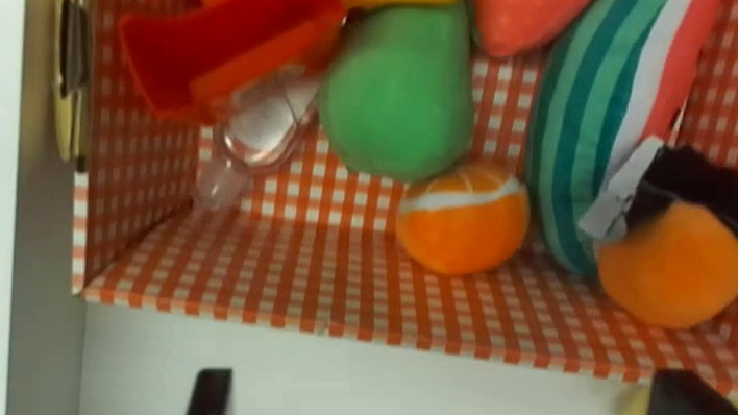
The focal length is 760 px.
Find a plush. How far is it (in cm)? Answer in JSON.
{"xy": [618, 77], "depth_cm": 27.8}
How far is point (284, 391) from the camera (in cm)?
39.4
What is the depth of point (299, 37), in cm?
27.5
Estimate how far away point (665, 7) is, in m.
0.271
